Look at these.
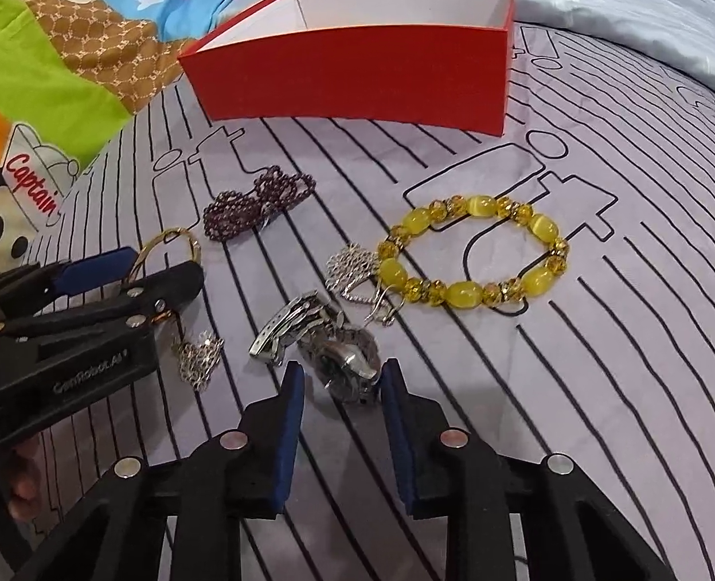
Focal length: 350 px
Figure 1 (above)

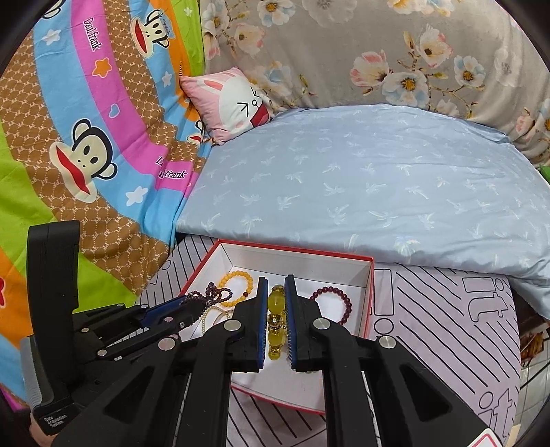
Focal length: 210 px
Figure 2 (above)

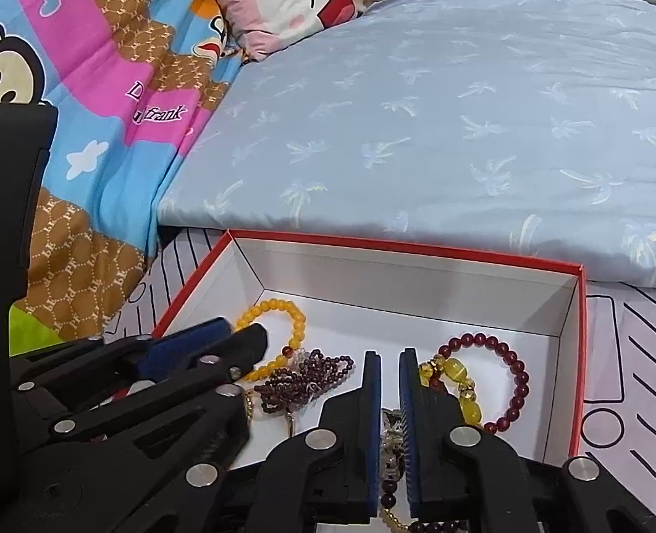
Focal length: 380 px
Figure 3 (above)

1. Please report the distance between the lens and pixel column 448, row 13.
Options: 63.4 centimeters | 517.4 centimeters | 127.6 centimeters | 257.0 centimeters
63.4 centimeters
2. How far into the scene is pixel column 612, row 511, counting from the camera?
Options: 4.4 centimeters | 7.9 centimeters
4.4 centimeters
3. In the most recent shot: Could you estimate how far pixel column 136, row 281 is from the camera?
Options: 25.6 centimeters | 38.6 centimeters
38.6 centimeters
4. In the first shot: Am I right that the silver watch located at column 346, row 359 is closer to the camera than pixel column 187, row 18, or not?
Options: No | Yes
Yes
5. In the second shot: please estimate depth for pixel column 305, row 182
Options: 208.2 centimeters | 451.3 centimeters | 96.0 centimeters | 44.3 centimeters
44.3 centimeters
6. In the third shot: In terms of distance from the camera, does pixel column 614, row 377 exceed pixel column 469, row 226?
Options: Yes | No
No
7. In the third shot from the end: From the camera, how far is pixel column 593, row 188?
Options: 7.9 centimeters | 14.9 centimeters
14.9 centimeters
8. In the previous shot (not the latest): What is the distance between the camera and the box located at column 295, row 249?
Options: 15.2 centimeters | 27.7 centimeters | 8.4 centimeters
27.7 centimeters
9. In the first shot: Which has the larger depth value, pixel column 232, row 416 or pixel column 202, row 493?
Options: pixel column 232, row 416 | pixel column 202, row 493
pixel column 232, row 416
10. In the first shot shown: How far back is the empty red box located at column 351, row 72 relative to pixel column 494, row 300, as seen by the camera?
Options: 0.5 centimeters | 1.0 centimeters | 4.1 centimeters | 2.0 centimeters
4.1 centimeters
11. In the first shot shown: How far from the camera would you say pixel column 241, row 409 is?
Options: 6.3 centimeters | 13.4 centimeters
13.4 centimeters
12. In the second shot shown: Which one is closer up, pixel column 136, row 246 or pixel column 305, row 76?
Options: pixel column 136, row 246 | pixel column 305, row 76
pixel column 136, row 246
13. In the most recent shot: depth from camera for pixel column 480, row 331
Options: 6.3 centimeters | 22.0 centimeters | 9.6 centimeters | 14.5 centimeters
22.0 centimeters
